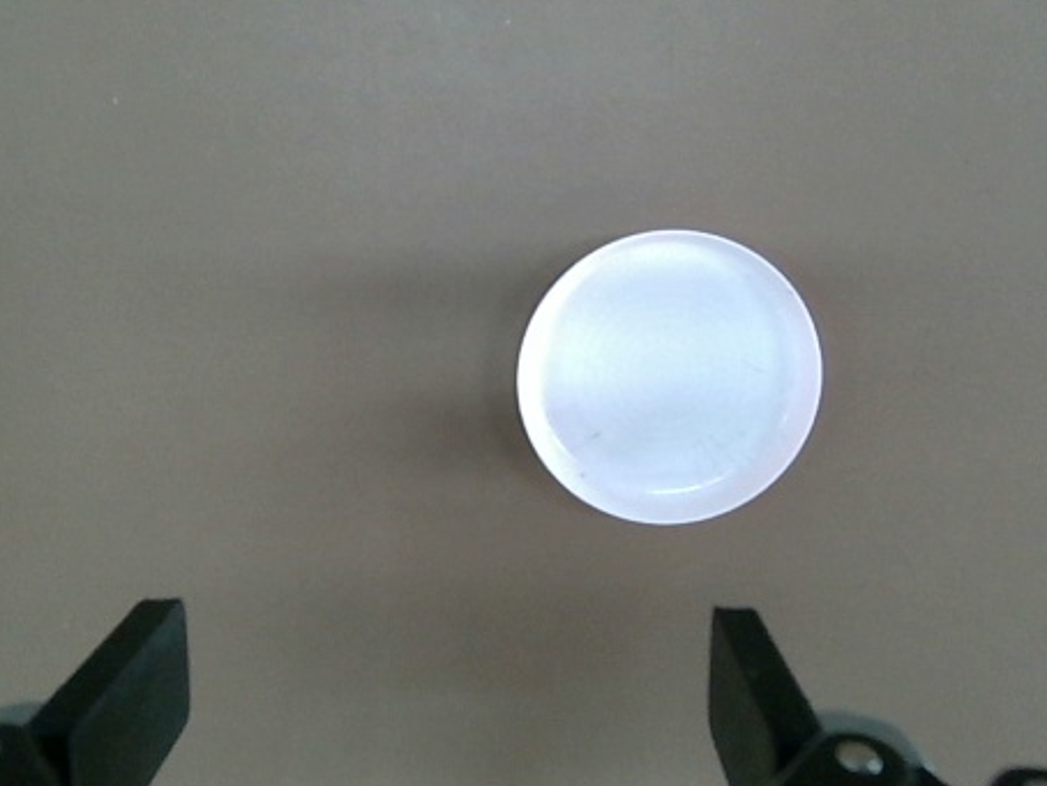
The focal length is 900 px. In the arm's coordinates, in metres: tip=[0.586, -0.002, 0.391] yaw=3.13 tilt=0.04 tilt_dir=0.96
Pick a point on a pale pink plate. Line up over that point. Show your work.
Pale pink plate: pixel (669, 372)
Where the gripper would land: (505, 305)
Gap right in the picture ≈ 0.103 m
Gap up in the picture ≈ -0.043 m
Picture right, in the arm's axes = (cos(yaw), sin(yaw)) = (cos(3.13), sin(3.13)) = (-1.000, 0.012)
Picture up, in the arm's axes = (-sin(yaw), cos(yaw)) = (-0.012, -1.000)
Move = gap right × picture right + gap up × picture up = 0.103 × (-1.000, 0.012) + (-0.043) × (-0.012, -1.000) = (-0.102, 0.044) m
Target = tip + move = (0.586, -0.002) + (-0.102, 0.044) = (0.484, 0.042) m
Length of the move = √((-0.102)² + 0.044²) = 0.111 m
Lined up before the move (within 0.02 m)? 0.111 ≥ 0.02, so no
